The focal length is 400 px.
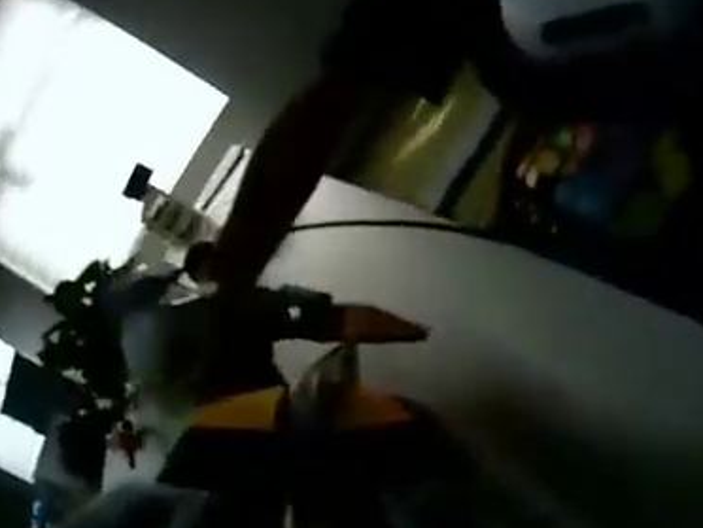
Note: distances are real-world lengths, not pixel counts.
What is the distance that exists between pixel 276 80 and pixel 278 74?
3.9 cm

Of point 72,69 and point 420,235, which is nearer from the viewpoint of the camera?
point 420,235

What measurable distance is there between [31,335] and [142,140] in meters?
1.670

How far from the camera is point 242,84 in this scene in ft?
7.251

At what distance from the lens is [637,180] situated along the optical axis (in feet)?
0.790

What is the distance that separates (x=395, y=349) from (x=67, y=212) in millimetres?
2532

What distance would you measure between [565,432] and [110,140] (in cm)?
257.4

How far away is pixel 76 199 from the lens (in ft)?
6.721

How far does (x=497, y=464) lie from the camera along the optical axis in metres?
0.233

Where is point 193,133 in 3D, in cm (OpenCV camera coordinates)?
(-97.7, -80.1, 222.1)

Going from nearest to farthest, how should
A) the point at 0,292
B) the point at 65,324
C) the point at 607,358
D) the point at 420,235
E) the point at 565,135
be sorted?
the point at 607,358, the point at 565,135, the point at 420,235, the point at 65,324, the point at 0,292

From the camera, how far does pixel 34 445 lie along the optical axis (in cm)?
242.9

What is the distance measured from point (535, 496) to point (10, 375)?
3080mm

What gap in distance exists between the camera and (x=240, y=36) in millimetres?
2072

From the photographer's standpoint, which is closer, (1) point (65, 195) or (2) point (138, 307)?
(2) point (138, 307)

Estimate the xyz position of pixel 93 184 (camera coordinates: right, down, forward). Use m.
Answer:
(-1.618, -0.463, 2.069)

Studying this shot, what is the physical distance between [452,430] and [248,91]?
94.93 inches

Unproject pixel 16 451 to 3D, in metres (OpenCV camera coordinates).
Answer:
(-2.986, 1.914, 2.362)

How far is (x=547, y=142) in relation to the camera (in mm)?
336

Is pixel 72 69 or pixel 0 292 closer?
pixel 72 69

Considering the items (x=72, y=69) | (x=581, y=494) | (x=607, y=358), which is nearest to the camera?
(x=581, y=494)

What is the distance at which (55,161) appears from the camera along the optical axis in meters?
1.909

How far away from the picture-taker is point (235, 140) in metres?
2.339
